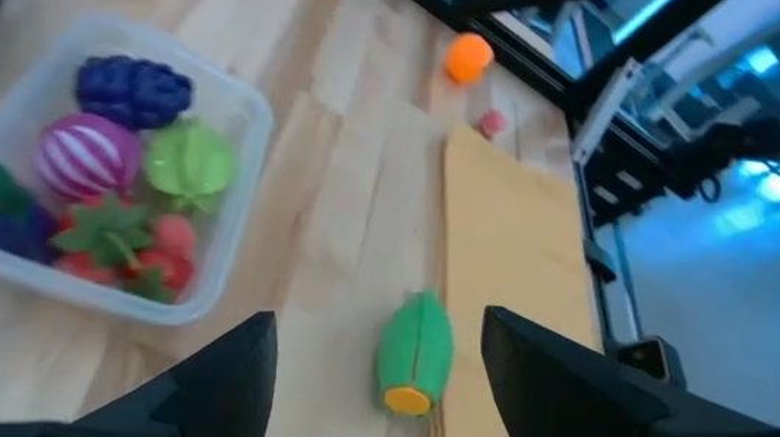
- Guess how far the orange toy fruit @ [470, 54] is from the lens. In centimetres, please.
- Roughly 55.0 centimetres from the viewpoint.
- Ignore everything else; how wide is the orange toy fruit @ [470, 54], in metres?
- That'd be about 0.047 metres.
